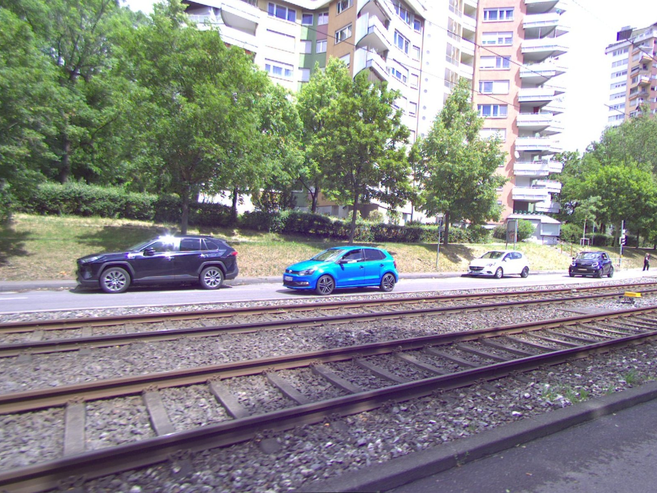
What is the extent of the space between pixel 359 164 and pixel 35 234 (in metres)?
15.3

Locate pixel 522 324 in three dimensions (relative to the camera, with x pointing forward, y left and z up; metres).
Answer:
(7.73, -3.76, -1.45)

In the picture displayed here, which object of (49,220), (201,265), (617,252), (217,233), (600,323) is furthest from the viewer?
(617,252)

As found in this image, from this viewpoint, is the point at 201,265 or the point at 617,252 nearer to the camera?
the point at 201,265

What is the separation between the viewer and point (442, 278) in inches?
698

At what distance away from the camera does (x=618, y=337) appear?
663cm

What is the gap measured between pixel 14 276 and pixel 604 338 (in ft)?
51.8

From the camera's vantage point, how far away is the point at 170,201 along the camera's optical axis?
76.9ft

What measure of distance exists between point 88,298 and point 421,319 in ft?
24.9

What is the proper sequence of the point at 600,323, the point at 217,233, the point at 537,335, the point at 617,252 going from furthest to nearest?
the point at 617,252 > the point at 217,233 > the point at 600,323 > the point at 537,335

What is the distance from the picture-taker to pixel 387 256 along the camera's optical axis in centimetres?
1332

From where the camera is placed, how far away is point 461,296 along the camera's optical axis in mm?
12034

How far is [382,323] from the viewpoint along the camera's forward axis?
768 cm

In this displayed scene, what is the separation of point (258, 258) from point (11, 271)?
8.78m

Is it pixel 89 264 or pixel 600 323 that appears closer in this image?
pixel 600 323

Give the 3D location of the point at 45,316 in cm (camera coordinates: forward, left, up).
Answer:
(726, 496, -117)

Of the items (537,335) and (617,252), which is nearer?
(537,335)

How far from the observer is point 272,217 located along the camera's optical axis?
25.9 m

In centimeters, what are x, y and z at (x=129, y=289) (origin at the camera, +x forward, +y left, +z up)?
(1172, 566, -117)

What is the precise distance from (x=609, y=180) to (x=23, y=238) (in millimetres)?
48346

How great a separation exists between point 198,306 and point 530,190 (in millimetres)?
46474

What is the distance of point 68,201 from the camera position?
21569mm

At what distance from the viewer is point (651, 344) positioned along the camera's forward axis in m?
6.66
